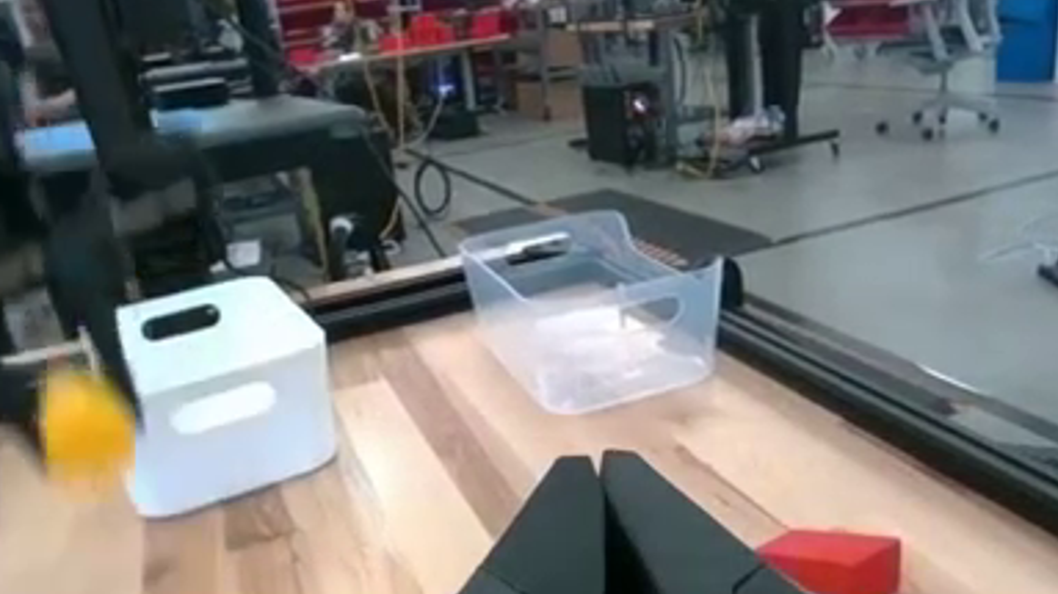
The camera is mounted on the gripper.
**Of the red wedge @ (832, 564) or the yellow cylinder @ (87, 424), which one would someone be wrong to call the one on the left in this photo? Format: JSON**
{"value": "the red wedge"}

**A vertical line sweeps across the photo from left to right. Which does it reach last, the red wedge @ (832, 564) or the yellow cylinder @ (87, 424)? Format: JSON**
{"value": "the red wedge"}

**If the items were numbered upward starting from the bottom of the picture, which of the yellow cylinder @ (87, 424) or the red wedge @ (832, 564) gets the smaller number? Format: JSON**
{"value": "the red wedge"}

